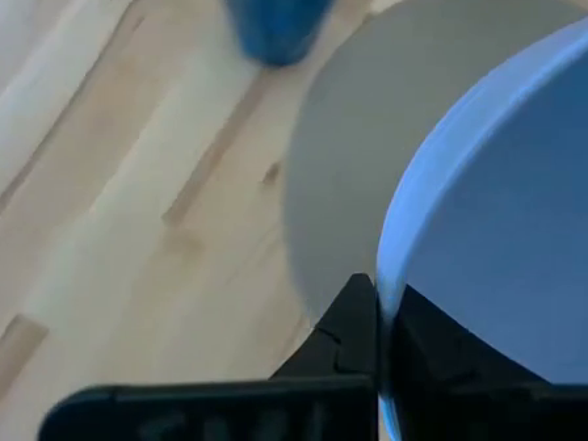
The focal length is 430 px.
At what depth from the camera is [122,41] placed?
1.098 ft

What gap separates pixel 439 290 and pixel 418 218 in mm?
39

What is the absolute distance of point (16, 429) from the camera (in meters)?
0.30

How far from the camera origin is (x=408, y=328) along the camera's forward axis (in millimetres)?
76

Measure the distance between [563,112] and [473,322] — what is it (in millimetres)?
62

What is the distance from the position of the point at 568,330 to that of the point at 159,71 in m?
0.32

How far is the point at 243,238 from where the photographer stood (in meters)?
0.33

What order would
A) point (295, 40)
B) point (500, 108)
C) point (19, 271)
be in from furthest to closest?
point (19, 271)
point (295, 40)
point (500, 108)

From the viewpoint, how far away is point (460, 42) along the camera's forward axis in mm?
361

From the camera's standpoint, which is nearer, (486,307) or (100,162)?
(486,307)

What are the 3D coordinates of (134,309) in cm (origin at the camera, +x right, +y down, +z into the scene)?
(-11.2, 6.3, 31.7)

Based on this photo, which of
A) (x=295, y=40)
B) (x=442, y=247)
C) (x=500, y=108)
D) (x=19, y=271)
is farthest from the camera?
(x=19, y=271)

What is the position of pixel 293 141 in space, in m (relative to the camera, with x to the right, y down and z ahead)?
(0.000, -0.062, 0.337)

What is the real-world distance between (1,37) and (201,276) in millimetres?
222

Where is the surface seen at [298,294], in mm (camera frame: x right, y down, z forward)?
(4, 56, 325)

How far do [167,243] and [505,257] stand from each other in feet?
0.84

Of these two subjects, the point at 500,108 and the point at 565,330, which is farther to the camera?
the point at 565,330

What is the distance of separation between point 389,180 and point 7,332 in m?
0.29

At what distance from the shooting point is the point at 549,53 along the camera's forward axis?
7.1 cm

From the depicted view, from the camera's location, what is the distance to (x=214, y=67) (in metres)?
0.34

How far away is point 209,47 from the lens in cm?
34.0

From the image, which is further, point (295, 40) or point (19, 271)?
point (19, 271)

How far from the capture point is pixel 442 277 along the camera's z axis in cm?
11.0
